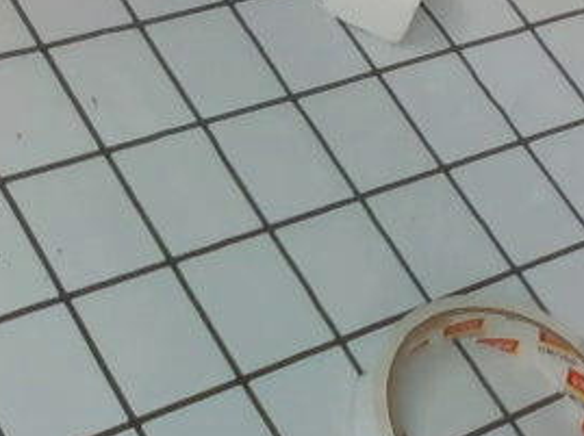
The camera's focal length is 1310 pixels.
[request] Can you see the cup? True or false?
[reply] false
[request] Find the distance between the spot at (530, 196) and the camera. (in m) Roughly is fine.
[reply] 0.51 m
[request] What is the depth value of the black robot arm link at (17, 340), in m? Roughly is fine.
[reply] The camera can't see the black robot arm link from here.
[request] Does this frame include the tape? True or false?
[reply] true
